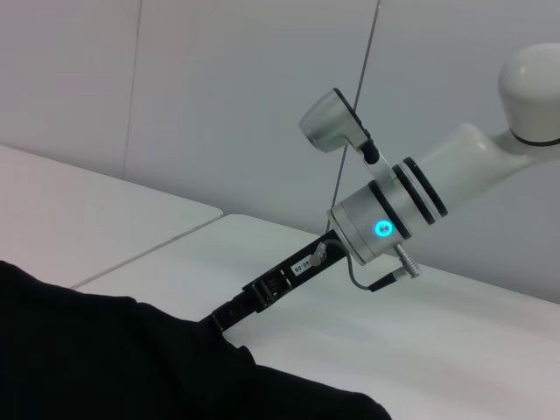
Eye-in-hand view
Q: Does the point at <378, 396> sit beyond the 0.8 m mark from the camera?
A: No
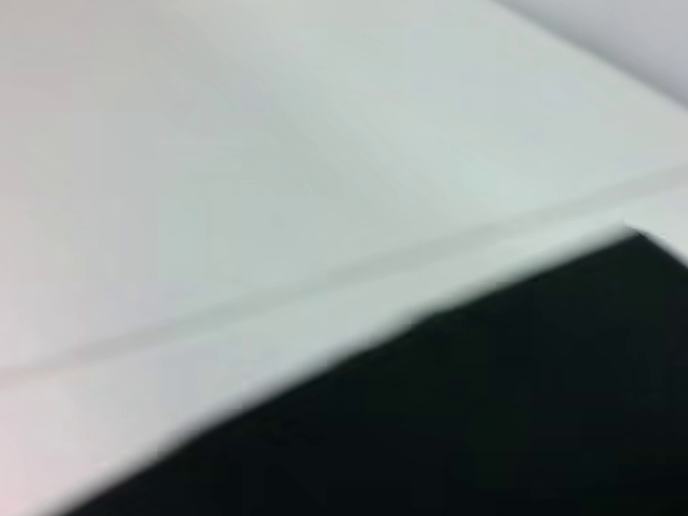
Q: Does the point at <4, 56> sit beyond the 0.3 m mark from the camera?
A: Yes
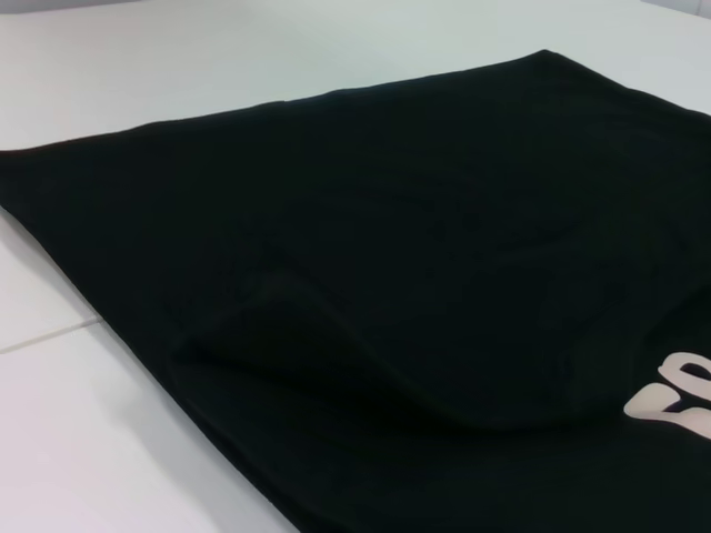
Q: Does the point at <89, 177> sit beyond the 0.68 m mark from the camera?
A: No
